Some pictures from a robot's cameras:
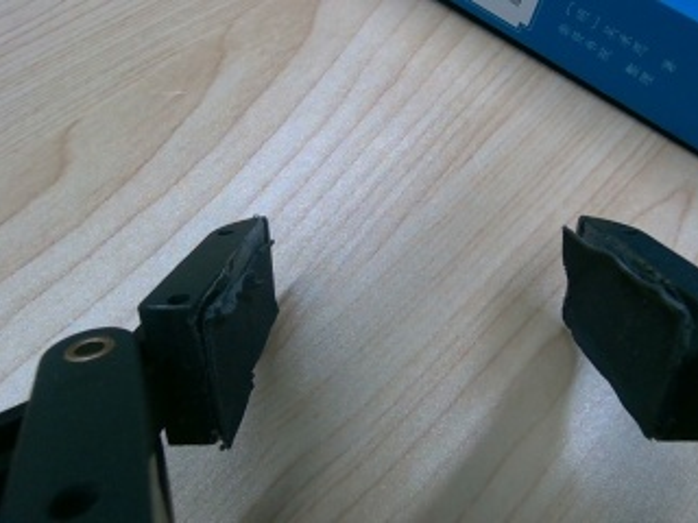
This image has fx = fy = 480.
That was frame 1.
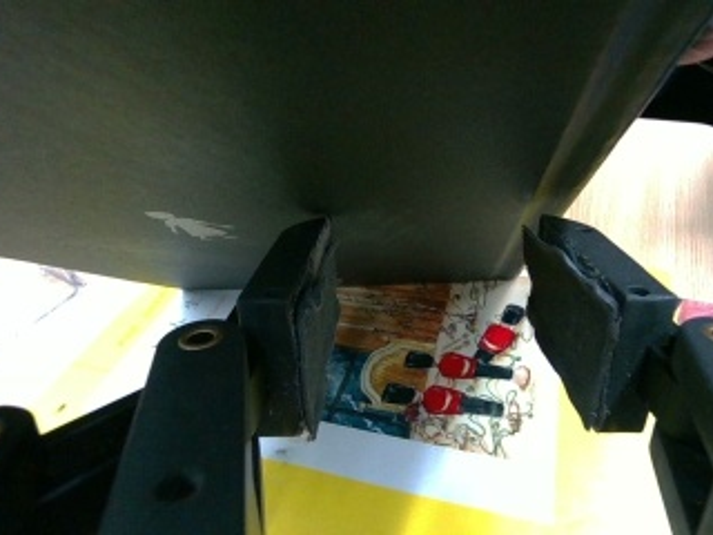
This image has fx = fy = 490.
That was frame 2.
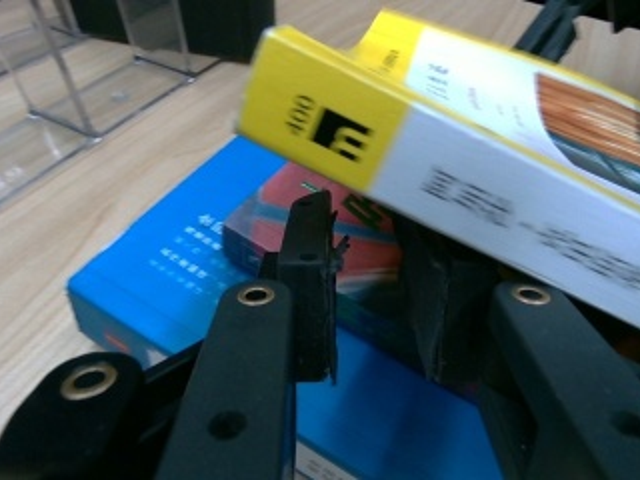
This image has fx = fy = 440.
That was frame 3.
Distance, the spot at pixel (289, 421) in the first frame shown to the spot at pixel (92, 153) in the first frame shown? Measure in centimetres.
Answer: 8.6 cm.
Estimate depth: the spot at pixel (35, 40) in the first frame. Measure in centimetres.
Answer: 14.6 cm.
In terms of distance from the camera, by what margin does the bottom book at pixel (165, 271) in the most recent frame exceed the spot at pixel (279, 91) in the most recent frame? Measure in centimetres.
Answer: 6.7 cm.
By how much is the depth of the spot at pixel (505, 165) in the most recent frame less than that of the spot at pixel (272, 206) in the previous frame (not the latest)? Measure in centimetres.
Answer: 4.1 cm.
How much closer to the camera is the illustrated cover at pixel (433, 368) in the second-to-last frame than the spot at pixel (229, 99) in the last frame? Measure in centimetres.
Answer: 10.1 cm.
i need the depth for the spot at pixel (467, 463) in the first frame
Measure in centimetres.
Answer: 9.1 cm.
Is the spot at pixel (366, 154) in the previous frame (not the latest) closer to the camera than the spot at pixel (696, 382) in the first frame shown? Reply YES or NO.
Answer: NO.
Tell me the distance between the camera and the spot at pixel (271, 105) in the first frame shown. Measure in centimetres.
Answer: 13.3 cm.
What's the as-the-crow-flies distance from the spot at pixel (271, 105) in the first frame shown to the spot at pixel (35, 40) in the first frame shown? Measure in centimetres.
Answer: 7.5 cm.
